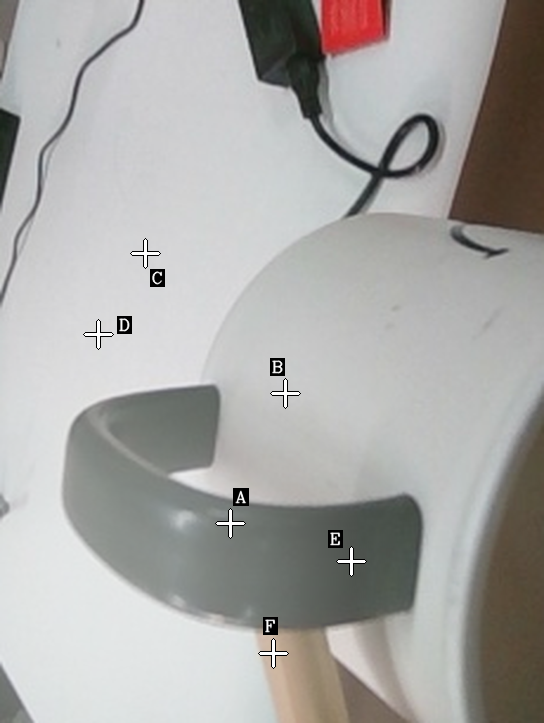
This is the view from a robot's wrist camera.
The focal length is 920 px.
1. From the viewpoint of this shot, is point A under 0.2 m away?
yes
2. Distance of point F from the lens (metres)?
0.126 m from the camera.
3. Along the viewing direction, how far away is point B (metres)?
0.143 m.
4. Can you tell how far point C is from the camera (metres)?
0.777 m.
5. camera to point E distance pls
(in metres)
The camera is 0.109 m from point E.
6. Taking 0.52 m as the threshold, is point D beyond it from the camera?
yes
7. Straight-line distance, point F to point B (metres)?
Best guess: 0.037 m.
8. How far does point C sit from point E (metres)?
Straight line: 0.688 m.
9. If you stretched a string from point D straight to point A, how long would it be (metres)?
It's about 0.742 m.
